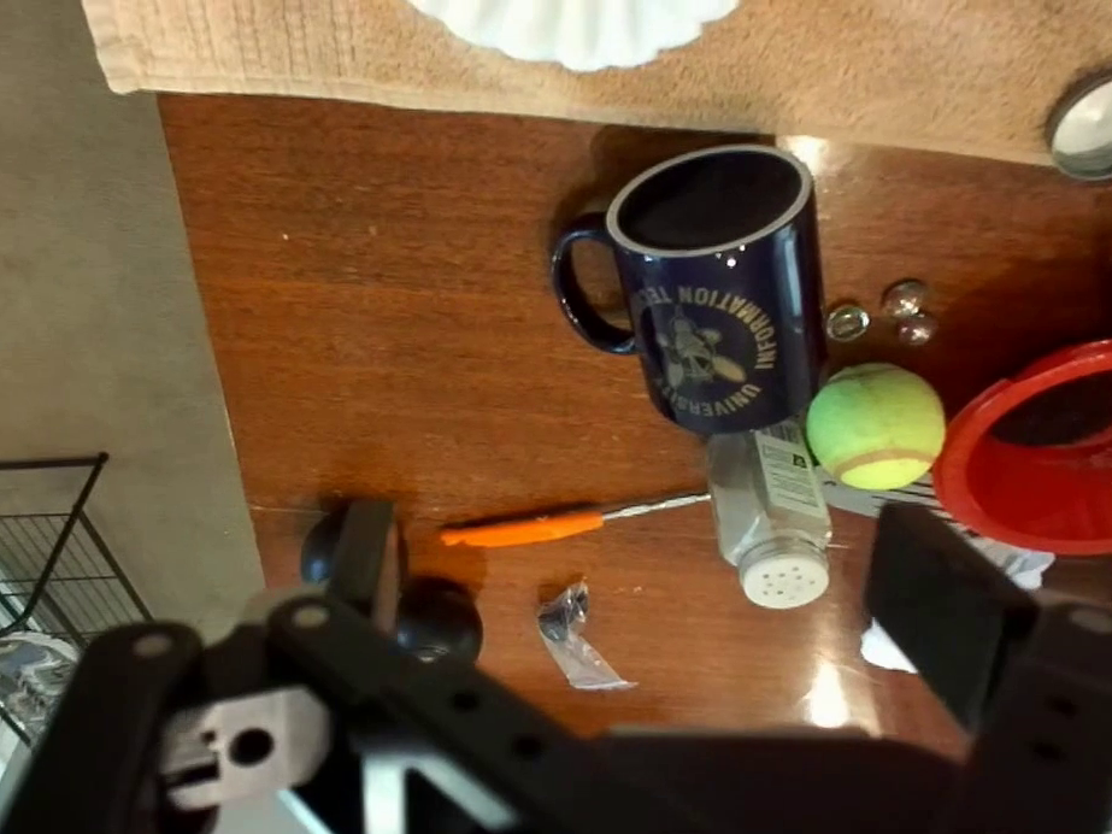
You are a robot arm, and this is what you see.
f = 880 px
distance from the wooden tabletop located at column 418, row 327 to the navy mug located at column 730, row 316 is roughly 17.1 centimetres
Side to side, the width of the navy mug located at column 730, row 316 is about 12.2 centimetres.
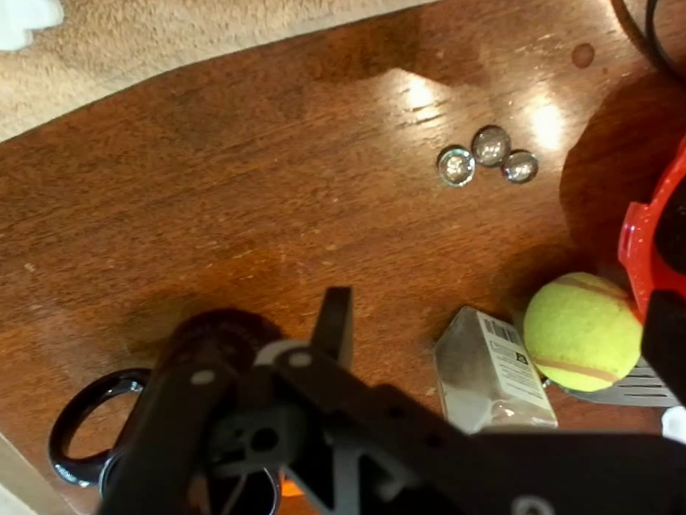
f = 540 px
distance from the table located at column 323, row 226 to the bottle located at column 497, row 377 is roughly 12.2 centimetres
Side to side, the width of the ball located at column 581, row 328 is about 5.9 centimetres.
